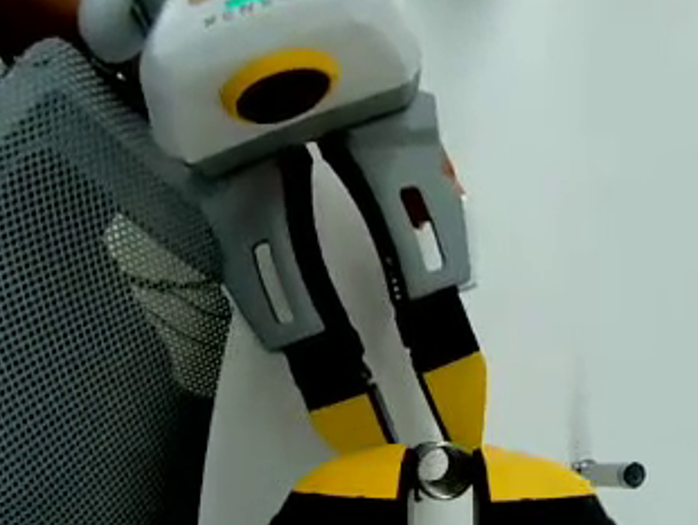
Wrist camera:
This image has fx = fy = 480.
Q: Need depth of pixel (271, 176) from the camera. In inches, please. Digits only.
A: 5.7
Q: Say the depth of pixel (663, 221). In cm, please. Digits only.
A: 25.3
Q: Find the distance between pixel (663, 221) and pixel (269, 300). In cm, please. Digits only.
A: 24.9
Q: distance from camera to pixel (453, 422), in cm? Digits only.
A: 15.0
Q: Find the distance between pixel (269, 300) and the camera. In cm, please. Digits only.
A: 14.7
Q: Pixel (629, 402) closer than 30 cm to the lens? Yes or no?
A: yes
